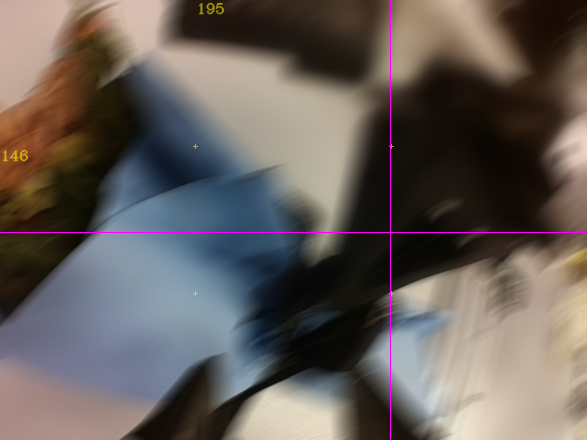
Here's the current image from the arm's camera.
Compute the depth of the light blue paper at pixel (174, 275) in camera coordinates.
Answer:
That's 14.1 cm.
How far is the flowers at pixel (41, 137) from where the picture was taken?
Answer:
Its depth is about 15.7 cm.
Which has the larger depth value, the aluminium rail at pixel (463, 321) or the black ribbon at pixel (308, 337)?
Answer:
Probably the aluminium rail.
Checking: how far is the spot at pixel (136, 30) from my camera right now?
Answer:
Looks like 30.6 cm.
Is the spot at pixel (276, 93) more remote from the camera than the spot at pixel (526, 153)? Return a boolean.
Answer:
true
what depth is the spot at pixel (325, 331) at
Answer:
The spot at pixel (325, 331) sits about 16.7 cm away.
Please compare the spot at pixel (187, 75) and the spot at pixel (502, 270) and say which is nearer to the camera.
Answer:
Should be the spot at pixel (187, 75).
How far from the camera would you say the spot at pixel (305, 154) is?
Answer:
It's about 32.3 cm away.
